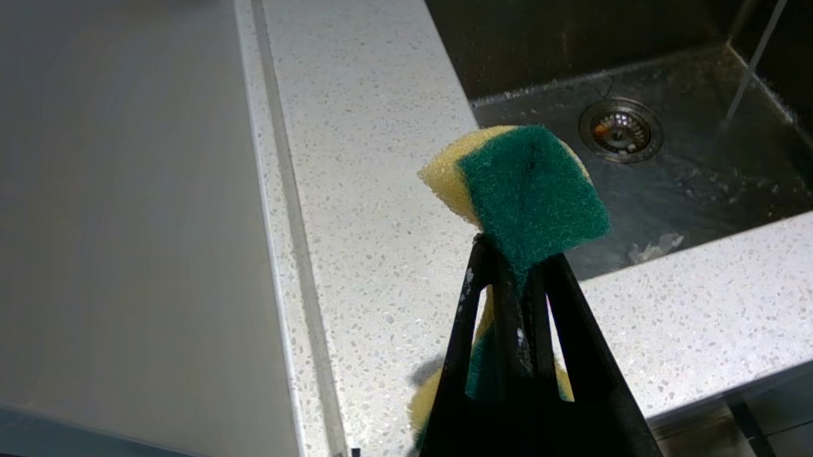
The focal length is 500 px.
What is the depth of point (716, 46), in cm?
78.0
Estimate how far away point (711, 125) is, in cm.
71.3
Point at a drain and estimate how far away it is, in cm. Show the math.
Pixel: (619, 123)
Opposite edges: (580, 130), (661, 130)
Apparent span = 661 − 580 = 81 px
Real span ≈ 11.6 cm
Distance = focal length × real span ÷ apparent span = 500 × 11.6 ÷ 81 = 71.6 cm
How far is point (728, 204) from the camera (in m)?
0.653
